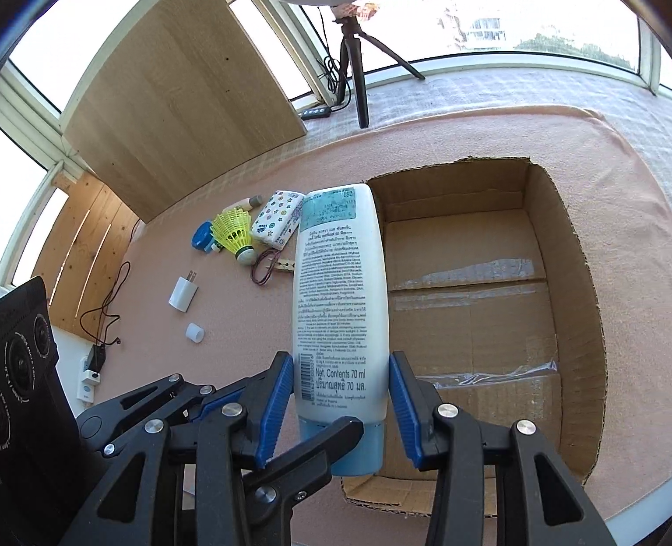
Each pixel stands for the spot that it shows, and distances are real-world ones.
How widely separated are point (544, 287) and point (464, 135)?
22.8 centimetres

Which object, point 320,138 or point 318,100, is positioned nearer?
point 320,138

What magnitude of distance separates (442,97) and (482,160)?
0.265 m

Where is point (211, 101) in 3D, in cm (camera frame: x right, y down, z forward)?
(-22.7, -31.8, 38.6)

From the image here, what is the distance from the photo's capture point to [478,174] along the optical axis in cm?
20.6

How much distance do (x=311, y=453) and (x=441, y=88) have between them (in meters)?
0.528

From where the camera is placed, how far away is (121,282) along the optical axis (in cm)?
56.6

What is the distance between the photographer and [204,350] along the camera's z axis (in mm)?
318

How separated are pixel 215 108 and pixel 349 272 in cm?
47.4

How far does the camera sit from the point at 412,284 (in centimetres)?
23.6

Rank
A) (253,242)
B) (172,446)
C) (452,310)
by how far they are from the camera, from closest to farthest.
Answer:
1. (172,446)
2. (452,310)
3. (253,242)

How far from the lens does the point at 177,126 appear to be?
1.377 feet

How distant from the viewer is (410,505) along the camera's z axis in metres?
0.117

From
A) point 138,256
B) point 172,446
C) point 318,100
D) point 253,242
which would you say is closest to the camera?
point 172,446

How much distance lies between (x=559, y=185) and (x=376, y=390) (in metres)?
0.298

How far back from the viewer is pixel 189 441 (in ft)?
0.205

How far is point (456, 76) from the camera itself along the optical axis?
0.379m

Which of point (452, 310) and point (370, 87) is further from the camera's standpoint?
point (370, 87)

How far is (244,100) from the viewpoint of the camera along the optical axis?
391mm

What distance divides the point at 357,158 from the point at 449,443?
36.1 centimetres

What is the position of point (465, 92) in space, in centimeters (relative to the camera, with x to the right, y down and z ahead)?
(21.7, -31.2, 34.8)

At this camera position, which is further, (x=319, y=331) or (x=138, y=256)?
(x=138, y=256)

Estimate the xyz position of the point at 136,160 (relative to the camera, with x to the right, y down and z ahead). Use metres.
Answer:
(-0.471, -0.276, 0.472)
